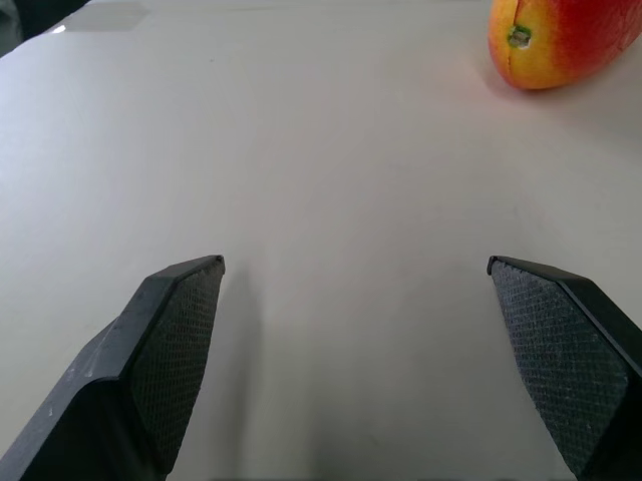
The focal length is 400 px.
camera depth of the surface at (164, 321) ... 6.7 cm
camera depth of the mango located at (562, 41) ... 14.9 cm
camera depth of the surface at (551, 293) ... 7.5 cm
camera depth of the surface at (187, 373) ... 7.6 cm
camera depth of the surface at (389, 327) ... 10.6 cm
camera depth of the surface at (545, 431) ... 8.0 cm
